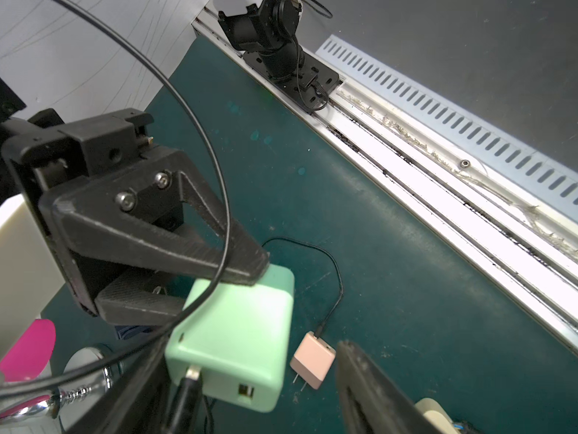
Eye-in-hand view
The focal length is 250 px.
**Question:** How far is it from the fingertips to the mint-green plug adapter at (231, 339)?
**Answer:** 0.6 inches.

